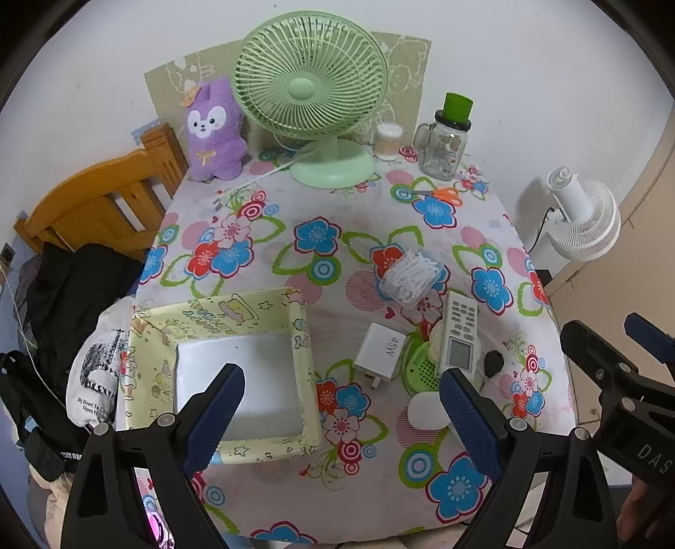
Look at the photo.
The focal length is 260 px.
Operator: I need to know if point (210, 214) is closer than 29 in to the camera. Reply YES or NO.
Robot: YES
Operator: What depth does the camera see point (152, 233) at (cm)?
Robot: 65.1 cm
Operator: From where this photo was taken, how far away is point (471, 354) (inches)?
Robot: 10.7 in
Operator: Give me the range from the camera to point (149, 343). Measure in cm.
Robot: 23.8 cm
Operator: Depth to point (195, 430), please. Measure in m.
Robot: 0.066 m
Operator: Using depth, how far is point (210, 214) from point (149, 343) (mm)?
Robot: 280 mm
